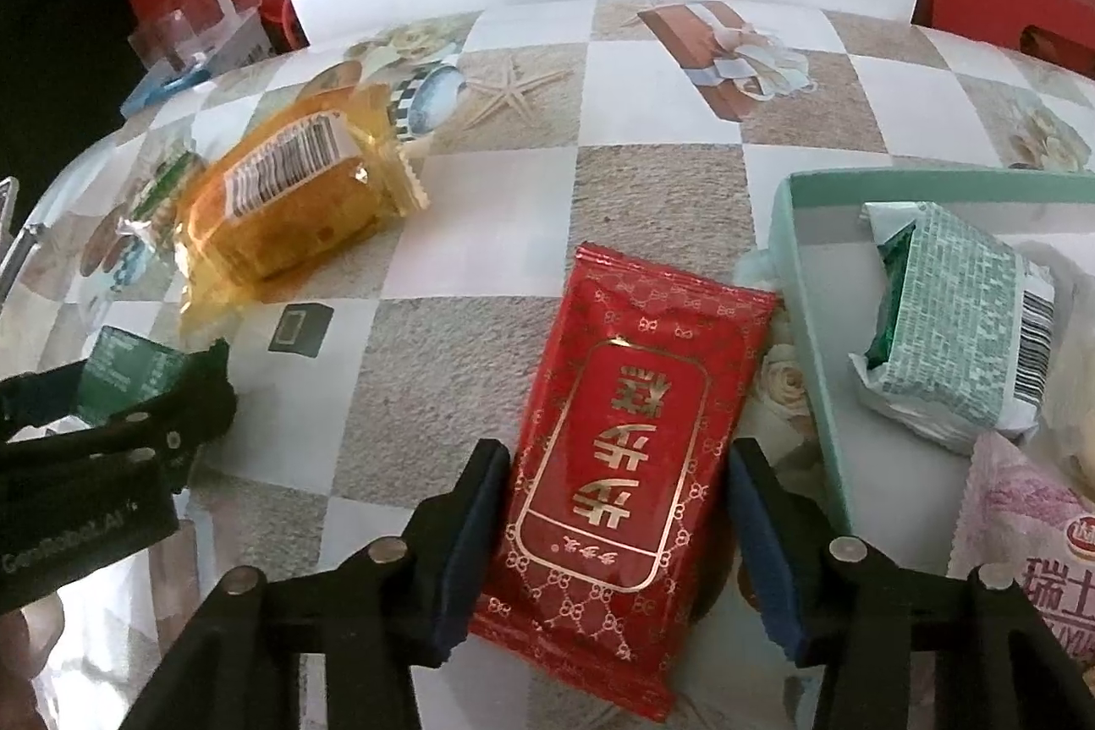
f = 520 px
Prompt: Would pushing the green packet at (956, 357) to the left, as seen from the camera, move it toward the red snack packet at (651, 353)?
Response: yes

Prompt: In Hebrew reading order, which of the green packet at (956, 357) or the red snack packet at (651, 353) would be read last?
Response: the red snack packet

